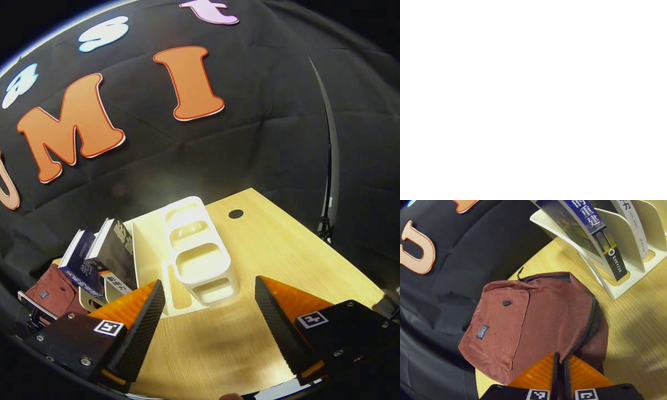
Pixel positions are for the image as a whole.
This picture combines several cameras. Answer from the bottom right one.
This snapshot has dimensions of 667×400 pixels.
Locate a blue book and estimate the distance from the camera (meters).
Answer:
(580, 214), 0.124 meters

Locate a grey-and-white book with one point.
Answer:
[620, 207]

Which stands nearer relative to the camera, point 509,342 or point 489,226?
point 509,342

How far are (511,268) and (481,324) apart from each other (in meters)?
0.372

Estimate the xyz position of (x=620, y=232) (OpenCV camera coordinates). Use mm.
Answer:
(130, -124, 143)

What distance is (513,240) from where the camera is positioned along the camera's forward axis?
50.4 centimetres

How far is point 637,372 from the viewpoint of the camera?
0.109 metres

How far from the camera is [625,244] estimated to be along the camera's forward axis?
158mm

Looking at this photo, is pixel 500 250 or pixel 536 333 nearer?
pixel 536 333

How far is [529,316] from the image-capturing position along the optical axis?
0.242m

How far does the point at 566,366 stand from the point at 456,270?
630 mm

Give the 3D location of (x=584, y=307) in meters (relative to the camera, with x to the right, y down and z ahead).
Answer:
(0.067, 0.011, 0.160)

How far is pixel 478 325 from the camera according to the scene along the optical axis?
36.5 cm

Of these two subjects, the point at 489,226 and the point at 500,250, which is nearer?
the point at 489,226

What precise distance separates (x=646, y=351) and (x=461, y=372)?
2.635 feet

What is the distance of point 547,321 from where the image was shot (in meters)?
0.205

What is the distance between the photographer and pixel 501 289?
0.352 metres

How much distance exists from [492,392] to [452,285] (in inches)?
26.60

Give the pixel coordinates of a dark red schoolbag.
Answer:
(536, 320)

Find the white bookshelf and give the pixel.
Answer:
(661, 207)

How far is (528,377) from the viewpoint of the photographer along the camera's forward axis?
0.088m
